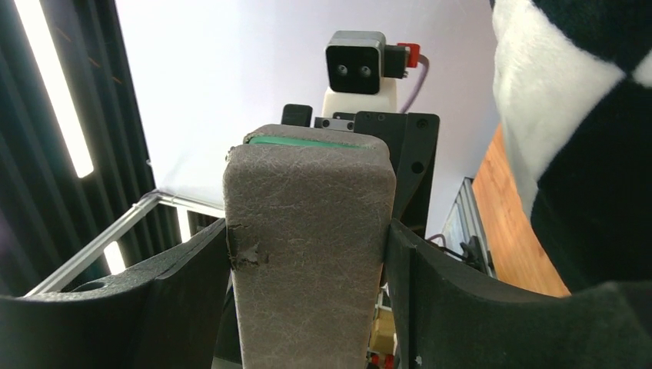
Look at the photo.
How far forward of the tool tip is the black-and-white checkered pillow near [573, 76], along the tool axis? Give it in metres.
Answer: approx. 0.027 m
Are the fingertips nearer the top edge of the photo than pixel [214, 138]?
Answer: no
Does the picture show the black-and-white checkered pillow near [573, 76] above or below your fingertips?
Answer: above
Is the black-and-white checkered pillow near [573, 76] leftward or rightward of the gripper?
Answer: right
